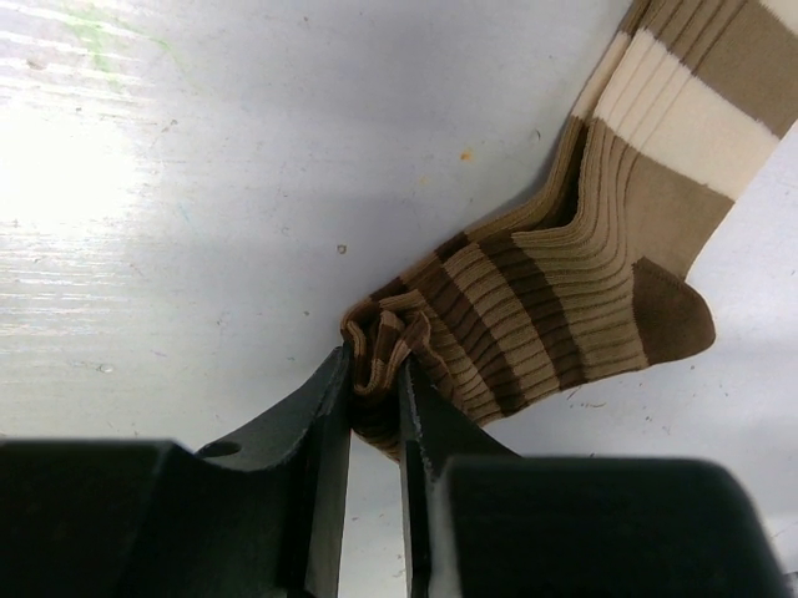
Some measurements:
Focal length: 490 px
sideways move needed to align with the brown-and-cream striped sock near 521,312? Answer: right by 4.7 cm
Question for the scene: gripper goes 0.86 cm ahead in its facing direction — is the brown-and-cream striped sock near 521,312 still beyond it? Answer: yep
